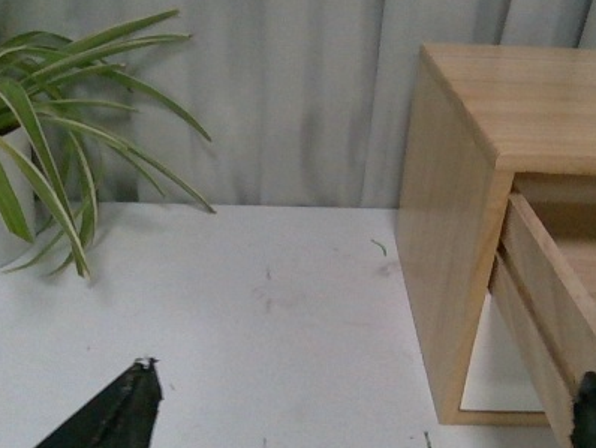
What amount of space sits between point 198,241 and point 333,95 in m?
0.208

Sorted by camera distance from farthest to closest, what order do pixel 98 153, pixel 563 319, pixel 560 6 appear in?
pixel 98 153, pixel 560 6, pixel 563 319

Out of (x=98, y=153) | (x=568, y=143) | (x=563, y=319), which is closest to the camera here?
(x=563, y=319)

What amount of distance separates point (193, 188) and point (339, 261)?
0.195m

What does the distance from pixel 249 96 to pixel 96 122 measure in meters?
0.162

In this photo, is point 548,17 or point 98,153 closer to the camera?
point 548,17

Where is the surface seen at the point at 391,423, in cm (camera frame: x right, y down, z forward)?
(6.6, 14.1, 41.7)

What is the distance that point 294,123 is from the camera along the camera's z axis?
64.2cm

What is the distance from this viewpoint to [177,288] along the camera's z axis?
0.556 m

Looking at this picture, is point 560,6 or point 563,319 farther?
point 560,6

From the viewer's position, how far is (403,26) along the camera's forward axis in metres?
0.574

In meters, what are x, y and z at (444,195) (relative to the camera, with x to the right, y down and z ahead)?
(0.105, -0.020, 0.430)

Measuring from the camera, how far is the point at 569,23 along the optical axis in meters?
0.582

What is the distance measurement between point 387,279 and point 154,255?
0.766 feet

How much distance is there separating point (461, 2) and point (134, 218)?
410 mm

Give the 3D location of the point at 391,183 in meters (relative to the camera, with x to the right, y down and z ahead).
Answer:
(0.106, -0.046, 0.680)

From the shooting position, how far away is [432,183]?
47.2 centimetres

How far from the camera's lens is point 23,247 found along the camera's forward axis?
0.581 meters

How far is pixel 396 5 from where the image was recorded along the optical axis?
1.850 feet

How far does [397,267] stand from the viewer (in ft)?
1.967

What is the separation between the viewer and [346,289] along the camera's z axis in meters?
0.563

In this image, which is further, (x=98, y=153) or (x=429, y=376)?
(x=98, y=153)

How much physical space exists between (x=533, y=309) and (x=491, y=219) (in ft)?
0.195
